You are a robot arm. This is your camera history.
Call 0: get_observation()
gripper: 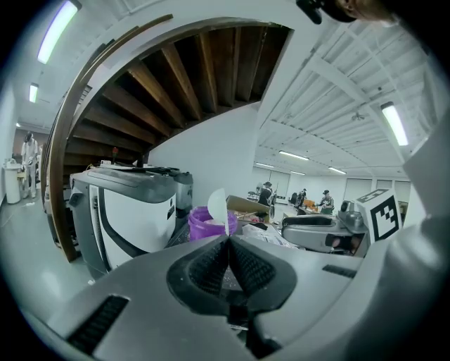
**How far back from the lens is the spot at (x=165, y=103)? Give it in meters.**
About 0.9 m

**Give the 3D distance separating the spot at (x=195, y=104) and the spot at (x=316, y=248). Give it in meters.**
About 1.6 m

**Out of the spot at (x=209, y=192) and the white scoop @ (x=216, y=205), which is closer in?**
The white scoop @ (x=216, y=205)

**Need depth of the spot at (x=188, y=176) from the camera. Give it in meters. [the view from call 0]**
About 1.3 m

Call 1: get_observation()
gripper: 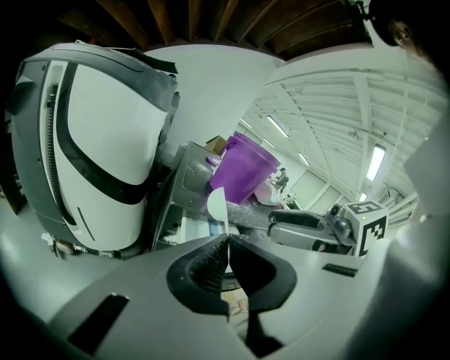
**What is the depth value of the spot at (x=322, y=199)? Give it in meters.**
About 4.1 m

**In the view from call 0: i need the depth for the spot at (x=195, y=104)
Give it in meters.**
About 1.2 m

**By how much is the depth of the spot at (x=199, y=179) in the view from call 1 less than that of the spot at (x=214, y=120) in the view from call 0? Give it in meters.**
1.2 m

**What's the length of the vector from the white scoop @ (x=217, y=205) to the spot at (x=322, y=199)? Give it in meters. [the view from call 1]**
About 6.2 m

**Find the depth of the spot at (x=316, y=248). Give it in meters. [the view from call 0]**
About 0.1 m

